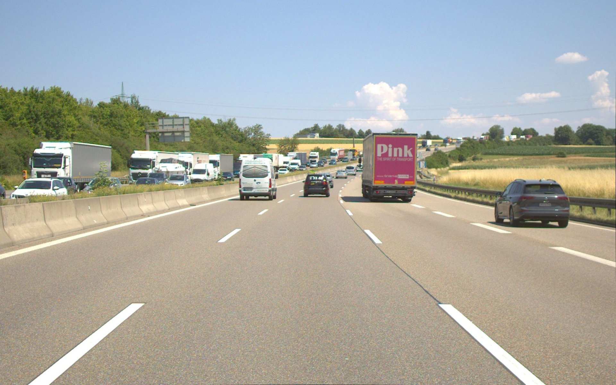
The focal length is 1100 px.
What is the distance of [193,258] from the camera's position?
1949cm

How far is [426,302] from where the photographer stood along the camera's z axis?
43.2 ft

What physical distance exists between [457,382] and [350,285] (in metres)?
7.04

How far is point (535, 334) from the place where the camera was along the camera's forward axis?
10.6 metres

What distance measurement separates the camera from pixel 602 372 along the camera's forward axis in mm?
8716

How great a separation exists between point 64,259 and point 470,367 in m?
11.6

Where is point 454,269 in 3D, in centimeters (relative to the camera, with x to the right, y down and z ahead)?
(242, 130, 1786)

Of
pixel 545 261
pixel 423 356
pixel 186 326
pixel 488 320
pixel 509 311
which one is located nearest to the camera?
pixel 423 356

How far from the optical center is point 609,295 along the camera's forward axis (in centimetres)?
1415

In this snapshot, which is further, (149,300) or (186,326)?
(149,300)

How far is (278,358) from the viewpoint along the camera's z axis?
30.0 feet

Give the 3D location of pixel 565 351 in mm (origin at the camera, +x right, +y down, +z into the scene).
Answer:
(2284, 1422, 9671)

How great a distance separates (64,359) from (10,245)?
1353 centimetres

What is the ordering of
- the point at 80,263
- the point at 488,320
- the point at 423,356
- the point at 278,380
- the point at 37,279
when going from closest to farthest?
the point at 278,380
the point at 423,356
the point at 488,320
the point at 37,279
the point at 80,263

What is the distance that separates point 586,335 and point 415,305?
2.70 m

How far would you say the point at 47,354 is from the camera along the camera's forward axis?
916cm

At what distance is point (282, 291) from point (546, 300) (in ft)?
11.0

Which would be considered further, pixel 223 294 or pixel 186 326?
pixel 223 294

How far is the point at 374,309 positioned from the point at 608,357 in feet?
12.1

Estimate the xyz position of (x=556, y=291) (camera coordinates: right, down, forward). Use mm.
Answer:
(3341, 1368, 14680)

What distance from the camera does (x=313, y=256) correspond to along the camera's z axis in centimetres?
2001

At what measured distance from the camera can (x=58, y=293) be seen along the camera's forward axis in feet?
45.2

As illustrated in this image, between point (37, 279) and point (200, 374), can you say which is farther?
point (37, 279)
